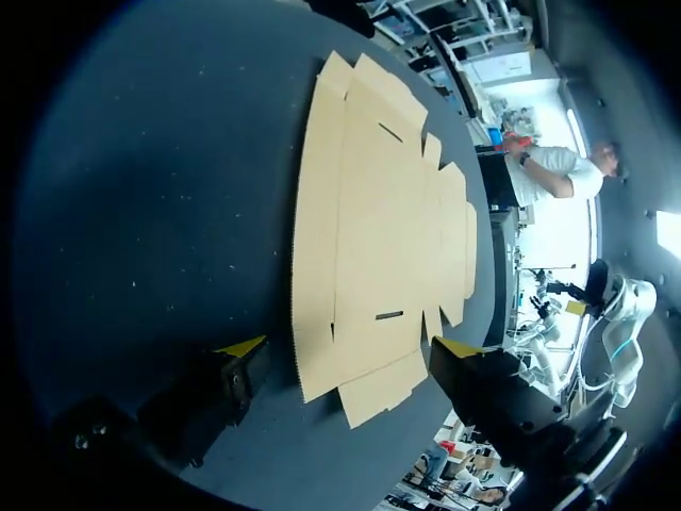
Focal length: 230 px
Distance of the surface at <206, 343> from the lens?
3.7 inches or so.
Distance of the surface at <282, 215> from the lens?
5.1 inches or so.
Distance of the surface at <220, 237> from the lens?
4.1 inches or so.
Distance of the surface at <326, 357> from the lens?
5.8 inches or so.
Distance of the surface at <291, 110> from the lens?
5.2 inches or so.
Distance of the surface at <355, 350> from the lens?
6.7 inches or so.
